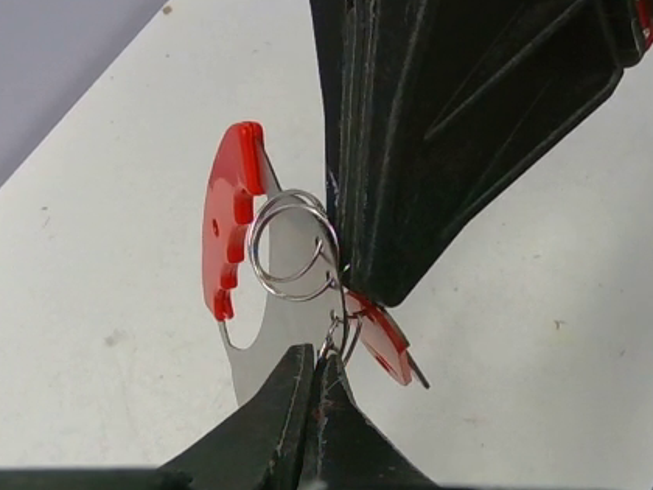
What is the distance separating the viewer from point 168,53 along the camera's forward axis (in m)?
0.743

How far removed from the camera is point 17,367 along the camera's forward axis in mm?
574

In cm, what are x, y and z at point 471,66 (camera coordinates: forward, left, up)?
(13.6, -3.2, 3.9)

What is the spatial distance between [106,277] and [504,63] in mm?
535

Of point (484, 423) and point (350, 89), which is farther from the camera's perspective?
point (484, 423)

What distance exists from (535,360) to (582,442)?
0.069 meters

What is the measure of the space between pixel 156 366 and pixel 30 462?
137 millimetres

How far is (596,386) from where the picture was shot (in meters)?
0.441

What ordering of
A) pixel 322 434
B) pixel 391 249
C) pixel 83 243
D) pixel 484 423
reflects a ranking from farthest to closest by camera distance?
pixel 83 243
pixel 484 423
pixel 391 249
pixel 322 434

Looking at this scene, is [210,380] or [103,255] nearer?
[210,380]

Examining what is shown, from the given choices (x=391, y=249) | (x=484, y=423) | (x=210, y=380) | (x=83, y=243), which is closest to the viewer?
(x=391, y=249)

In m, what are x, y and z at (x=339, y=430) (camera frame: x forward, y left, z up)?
(0.093, -0.002, -0.029)

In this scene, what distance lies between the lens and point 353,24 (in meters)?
0.137

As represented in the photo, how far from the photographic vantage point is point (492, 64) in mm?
137

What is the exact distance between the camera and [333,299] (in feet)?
0.509

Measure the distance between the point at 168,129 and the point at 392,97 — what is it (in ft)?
1.937

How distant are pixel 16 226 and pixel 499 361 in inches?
20.59

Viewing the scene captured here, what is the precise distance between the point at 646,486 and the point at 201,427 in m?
0.338

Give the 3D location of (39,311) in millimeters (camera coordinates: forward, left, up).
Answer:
(601, 283, -66)

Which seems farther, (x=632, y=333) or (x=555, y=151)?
(x=555, y=151)

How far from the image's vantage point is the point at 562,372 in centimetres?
45.2

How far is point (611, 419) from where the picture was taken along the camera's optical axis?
0.427 m

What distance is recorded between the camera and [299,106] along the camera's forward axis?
2.134 feet
